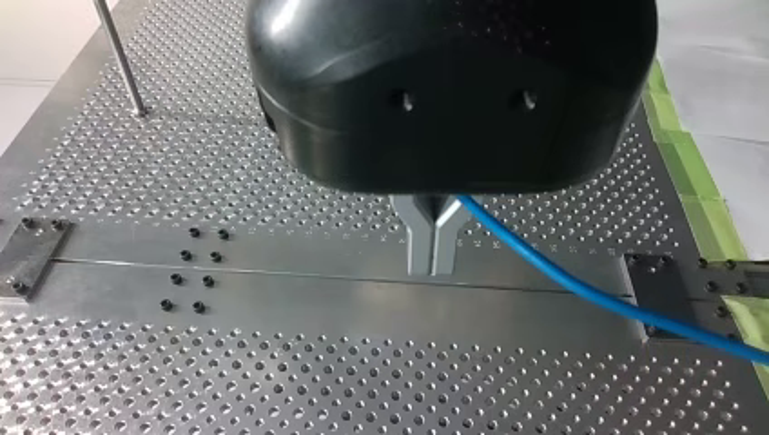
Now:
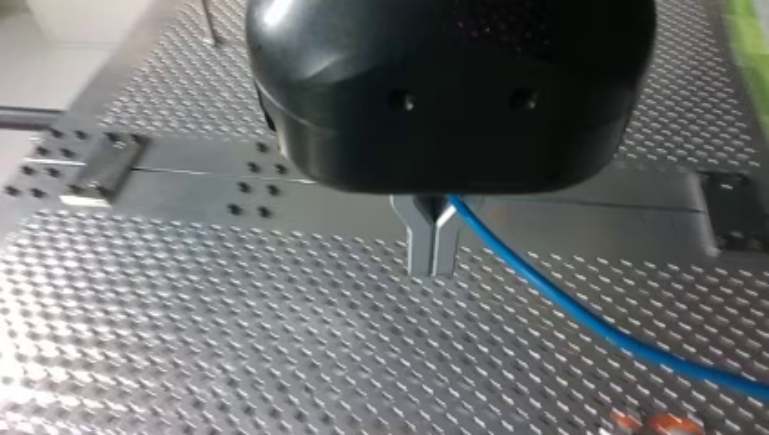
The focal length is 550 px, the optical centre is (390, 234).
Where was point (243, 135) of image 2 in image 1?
[175, 218]
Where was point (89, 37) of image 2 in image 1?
[1, 71]
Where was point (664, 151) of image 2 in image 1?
[593, 232]
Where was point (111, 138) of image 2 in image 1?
[30, 224]
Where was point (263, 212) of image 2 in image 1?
[200, 308]
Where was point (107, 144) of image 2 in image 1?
[26, 231]
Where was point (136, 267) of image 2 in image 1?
[60, 377]
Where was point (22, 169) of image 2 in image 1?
out of view
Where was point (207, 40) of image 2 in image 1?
[133, 110]
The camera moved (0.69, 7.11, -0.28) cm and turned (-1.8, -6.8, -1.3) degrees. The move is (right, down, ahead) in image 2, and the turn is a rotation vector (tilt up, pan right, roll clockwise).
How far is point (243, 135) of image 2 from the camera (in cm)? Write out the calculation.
Same point in image 1: (175, 218)
Lens distortion: small
Without the rotation = (175, 218) rotated by (1.8, 6.8, 1.3) degrees = (248, 198)
Shift in y = 198 - 135 = 63 px
Pixels from centre = 198 - 234 = -36 px
Depth = (focal length * move down - pixels from centre * move ahead) / shift = (550 * 7.11 - (-36) * (-0.28)) / 63 = (3910.5 - 10.08) / 63 = 3900.42 / 63 = 61.9 cm
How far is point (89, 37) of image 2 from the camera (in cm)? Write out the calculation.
Same point in image 1: (1, 71)
Lens distortion: small
Without the rotation = (1, 71) rotated by (1.8, 6.8, 1.3) degrees = (92, 57)
Shift in y = 57 - 37 = 20 px
Pixels from centre = 57 - 234 = -177 px
Depth = (focal length * move down - pixels from centre * move ahead) / shift = (550 * 7.11 - (-177) * (-0.28)) / 20 = (3910.5 - 49.56) / 20 = 3860.94 / 20 = 193.0 cm
